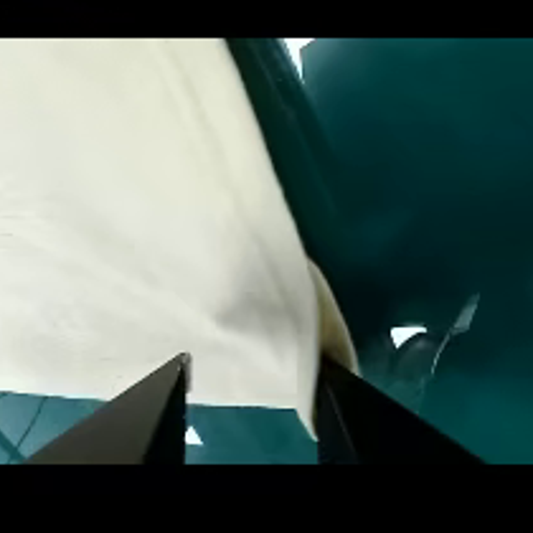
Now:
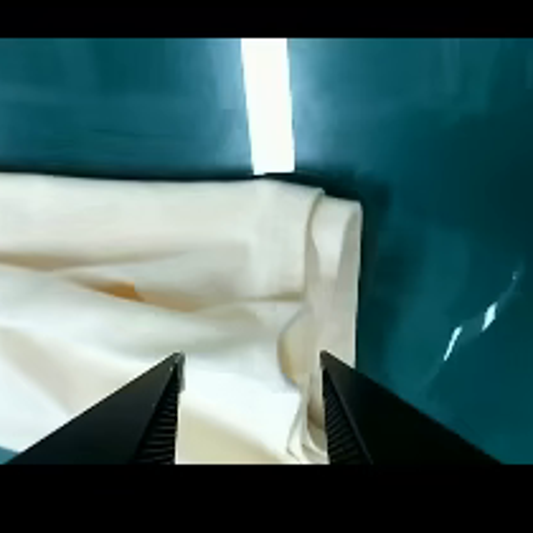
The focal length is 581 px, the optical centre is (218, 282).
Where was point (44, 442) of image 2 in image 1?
on the gripper
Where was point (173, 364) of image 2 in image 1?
on the gripper
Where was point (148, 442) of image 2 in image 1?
on the gripper
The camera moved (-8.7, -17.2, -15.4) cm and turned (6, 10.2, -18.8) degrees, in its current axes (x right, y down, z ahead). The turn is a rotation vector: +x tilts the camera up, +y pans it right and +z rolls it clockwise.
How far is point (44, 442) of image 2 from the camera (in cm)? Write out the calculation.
Same point in image 1: it moves with the camera, so can't triangulate
Depth ≈ 11.3 cm
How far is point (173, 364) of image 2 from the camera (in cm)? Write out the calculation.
Same point in image 1: it moves with the camera, so can't triangulate
Depth ≈ 15.8 cm
